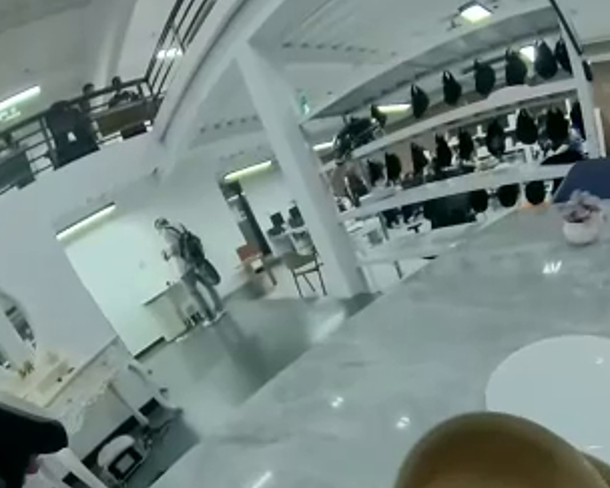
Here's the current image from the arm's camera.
How far away from the viewer does point (x=382, y=221) sit? No need to be exact.
Close to 3.1 meters.
what is distance of point (x=227, y=125) to the camera
No need to be exact.
Close to 4.5 meters.
Tell me: point (x=257, y=87) or the white plate at pixel (x=580, y=394), which is nearer the camera?
The white plate at pixel (x=580, y=394) is nearer the lens.
how far is point (x=227, y=125) from the white plate at pixel (x=580, y=394) in real life
No need to be exact.
It comes to 4.9 meters.
Depth to point (x=400, y=197), please. No need to be exact.
Close to 2.4 meters.
Could you figure out which of point (x=490, y=302) and point (x=285, y=472) is farther away?
Point (x=490, y=302) is deeper.
